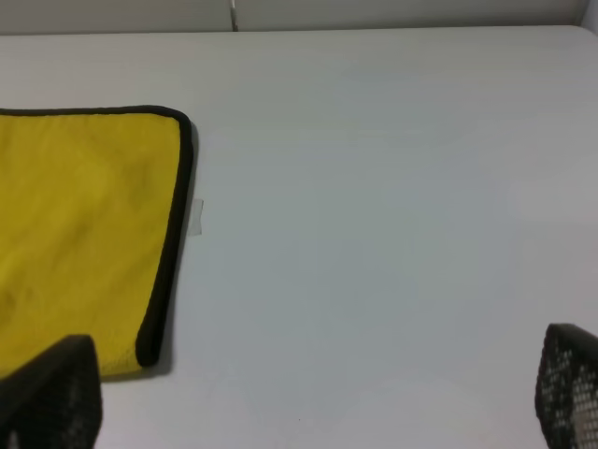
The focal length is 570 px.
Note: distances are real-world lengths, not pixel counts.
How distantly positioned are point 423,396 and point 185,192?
10.37 inches

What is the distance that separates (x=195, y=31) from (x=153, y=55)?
65 millimetres

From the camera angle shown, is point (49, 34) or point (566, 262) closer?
point (566, 262)

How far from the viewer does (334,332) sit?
1.394 feet

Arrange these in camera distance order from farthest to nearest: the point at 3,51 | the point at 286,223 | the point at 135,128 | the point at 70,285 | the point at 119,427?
the point at 3,51, the point at 135,128, the point at 286,223, the point at 70,285, the point at 119,427

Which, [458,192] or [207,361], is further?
[458,192]

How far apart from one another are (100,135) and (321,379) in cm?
31.9

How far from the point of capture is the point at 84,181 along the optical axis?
0.51 metres

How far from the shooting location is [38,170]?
1.699 ft

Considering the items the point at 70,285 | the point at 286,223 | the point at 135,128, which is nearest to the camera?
the point at 70,285

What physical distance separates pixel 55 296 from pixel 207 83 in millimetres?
295

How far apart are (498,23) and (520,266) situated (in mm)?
372

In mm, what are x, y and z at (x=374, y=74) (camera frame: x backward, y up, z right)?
(-633, 167, 81)

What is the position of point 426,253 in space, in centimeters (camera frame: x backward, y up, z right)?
(-47.3, -2.3, 10.4)

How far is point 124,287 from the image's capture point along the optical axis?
1.414ft

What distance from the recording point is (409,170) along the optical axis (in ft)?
1.76

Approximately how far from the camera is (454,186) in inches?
20.59

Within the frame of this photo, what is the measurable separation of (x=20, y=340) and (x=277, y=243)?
0.670 feet

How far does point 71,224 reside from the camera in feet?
1.54

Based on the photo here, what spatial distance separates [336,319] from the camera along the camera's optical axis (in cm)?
43.2

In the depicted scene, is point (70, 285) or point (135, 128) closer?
point (70, 285)

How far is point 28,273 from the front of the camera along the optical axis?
0.44 meters

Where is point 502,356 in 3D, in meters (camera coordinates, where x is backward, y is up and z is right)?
(-0.413, -0.095, 0.145)
